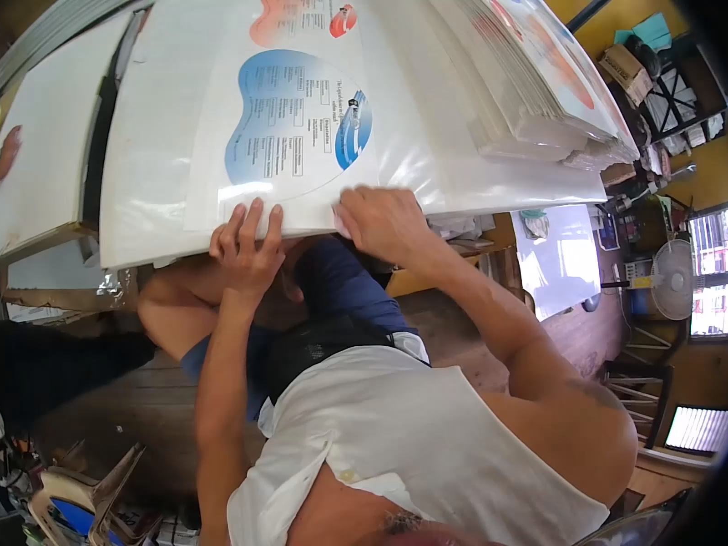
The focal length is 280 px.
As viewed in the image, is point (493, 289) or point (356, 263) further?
point (356, 263)

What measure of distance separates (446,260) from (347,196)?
147mm

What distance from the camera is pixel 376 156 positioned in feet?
1.311

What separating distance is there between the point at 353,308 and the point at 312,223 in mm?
219

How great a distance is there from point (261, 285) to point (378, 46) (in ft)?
1.667

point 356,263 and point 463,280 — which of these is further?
point 356,263

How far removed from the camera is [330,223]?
1.217 feet

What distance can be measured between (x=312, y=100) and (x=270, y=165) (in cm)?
13.8

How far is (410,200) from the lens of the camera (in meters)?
0.343

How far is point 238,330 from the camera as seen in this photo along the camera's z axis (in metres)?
0.383

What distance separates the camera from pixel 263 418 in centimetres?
48.1

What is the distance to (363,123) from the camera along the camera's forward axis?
0.399 m

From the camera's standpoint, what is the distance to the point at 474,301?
1.136 ft

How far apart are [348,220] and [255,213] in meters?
0.120

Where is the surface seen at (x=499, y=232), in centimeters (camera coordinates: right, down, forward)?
(51.8, -14.6, 96.5)

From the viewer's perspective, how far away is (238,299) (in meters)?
0.387

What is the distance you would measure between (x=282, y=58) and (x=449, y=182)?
0.367 metres

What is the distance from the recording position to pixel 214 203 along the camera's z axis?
327 millimetres

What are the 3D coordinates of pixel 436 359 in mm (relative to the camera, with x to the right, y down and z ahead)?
(346, 399, 1231)

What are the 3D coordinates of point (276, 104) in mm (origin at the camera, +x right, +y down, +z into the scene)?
(-130, -263, 362)
